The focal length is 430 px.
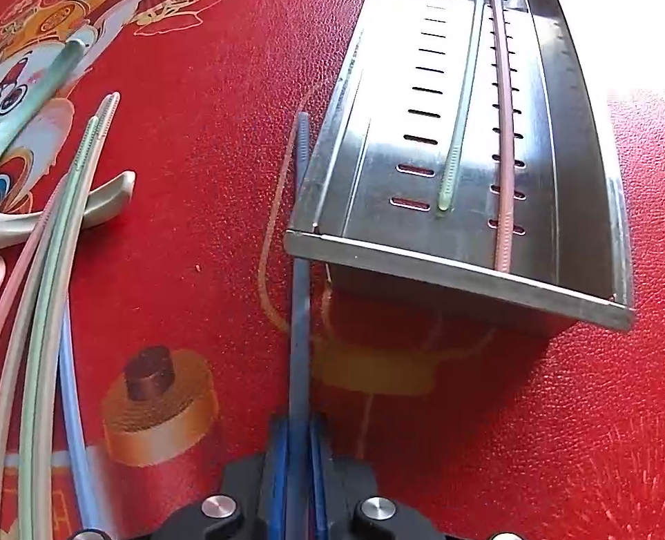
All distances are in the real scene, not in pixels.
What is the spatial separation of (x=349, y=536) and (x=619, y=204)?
0.117 meters

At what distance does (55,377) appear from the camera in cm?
13.3

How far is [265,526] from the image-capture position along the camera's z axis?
7.0 cm

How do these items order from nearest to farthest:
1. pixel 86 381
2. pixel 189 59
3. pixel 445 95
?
pixel 86 381 → pixel 445 95 → pixel 189 59

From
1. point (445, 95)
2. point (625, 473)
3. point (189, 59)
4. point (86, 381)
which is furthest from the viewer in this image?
point (189, 59)

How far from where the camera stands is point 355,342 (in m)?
0.138

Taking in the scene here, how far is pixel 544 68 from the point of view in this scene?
0.186 m

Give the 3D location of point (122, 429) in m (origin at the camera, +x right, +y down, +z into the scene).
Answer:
(-0.074, 0.056, 0.130)

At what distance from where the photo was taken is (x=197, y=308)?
0.147 meters

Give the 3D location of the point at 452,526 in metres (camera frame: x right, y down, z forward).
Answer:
(0.040, 0.079, 0.112)

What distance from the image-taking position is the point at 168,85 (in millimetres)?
200

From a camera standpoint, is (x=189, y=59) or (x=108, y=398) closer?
(x=108, y=398)

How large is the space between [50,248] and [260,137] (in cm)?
10.2

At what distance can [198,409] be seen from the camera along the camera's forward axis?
0.132m

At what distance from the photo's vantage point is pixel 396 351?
0.447 ft

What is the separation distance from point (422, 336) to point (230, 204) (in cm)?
8.8

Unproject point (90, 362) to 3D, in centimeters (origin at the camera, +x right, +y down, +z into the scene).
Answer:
(-9.3, 3.4, 14.1)

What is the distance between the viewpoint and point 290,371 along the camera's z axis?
0.135m

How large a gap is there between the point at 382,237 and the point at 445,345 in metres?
0.044

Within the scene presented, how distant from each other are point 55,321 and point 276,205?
98 mm

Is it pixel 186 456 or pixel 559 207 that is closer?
pixel 186 456

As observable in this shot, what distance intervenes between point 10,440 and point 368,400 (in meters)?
0.147

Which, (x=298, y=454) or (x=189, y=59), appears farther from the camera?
(x=189, y=59)
